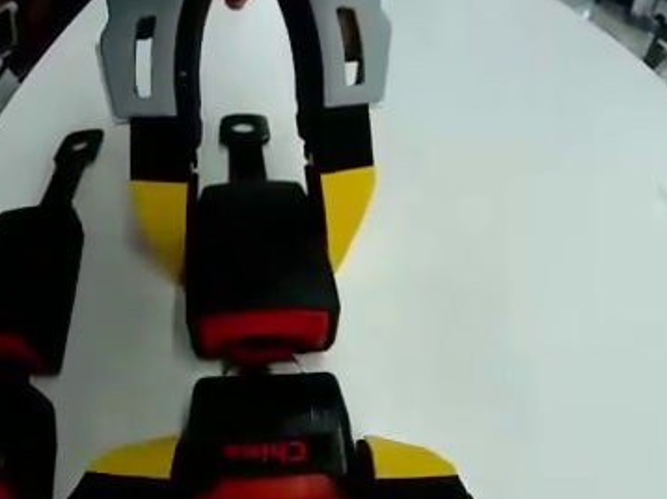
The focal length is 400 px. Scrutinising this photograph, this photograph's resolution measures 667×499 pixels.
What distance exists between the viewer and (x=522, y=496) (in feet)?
0.422

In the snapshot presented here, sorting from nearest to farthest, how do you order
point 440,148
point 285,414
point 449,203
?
point 285,414 < point 449,203 < point 440,148

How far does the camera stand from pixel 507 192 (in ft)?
0.780

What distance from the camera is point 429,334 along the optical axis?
6.60 inches

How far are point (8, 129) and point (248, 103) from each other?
18.4 cm

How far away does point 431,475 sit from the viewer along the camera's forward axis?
0.085 metres

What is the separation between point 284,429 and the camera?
10.7 cm

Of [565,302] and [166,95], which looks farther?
[565,302]

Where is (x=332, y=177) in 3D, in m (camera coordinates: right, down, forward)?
(0.000, -0.027, 0.149)

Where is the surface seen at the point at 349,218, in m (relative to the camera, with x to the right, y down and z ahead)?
(0.007, -0.012, 0.160)

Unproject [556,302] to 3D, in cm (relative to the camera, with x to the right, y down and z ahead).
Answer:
(12.3, 2.8, 19.1)

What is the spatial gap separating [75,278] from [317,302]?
103 mm

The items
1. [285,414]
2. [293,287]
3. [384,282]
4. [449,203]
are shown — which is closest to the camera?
[285,414]

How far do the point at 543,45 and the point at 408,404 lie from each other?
1.908 feet

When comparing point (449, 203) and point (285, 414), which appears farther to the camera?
point (449, 203)

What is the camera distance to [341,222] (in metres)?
0.159

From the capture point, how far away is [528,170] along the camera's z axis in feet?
0.849

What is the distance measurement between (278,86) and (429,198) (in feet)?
0.453

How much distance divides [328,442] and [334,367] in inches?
1.82

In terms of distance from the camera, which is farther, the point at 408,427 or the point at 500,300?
the point at 500,300

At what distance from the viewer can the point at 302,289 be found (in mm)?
136

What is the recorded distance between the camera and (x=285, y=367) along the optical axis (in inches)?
5.66

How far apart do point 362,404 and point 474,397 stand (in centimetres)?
5.0
